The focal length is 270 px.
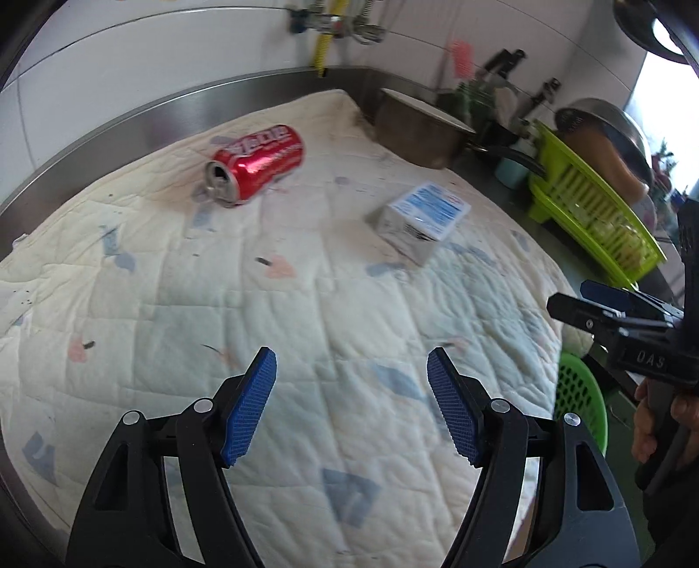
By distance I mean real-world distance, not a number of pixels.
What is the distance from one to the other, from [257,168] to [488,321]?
28.1cm

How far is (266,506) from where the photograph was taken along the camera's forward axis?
121 millimetres

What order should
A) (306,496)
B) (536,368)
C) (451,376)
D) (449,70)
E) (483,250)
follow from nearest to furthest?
(451,376) → (306,496) → (536,368) → (483,250) → (449,70)

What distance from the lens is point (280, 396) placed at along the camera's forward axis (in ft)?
0.562

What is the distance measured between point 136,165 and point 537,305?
49.8cm

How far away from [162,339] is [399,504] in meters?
0.214

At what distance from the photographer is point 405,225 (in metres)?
0.256

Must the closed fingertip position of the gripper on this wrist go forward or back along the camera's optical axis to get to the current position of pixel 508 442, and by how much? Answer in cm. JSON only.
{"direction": "back", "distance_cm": 7.6}

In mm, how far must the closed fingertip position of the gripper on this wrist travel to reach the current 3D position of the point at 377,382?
78

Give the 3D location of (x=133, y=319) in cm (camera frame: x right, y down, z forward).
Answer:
(-18.1, 3.1, 16.7)

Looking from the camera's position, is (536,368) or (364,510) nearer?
(364,510)

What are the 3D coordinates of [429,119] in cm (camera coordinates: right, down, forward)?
(12.1, -25.5, 35.3)

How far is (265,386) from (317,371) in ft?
0.304

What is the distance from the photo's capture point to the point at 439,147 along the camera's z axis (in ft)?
1.292

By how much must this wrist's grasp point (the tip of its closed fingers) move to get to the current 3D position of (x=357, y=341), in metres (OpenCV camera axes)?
(0.005, 0.012, 0.080)

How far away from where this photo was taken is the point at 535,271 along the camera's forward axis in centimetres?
31.8

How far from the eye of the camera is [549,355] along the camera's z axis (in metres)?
0.246

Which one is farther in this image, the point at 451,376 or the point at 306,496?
the point at 306,496

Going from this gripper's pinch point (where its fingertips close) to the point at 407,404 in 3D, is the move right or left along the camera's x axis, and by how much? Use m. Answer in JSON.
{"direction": "right", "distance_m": 0.043}

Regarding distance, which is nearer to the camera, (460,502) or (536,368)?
(460,502)

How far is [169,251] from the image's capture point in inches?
8.39

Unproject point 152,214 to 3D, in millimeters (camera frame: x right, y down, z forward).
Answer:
(-216, -73, 227)

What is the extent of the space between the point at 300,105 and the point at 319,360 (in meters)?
0.396

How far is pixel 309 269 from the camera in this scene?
0.241 meters

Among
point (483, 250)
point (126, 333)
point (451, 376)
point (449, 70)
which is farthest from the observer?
point (449, 70)

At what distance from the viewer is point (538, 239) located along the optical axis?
41.9cm

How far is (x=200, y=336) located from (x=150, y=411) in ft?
0.238
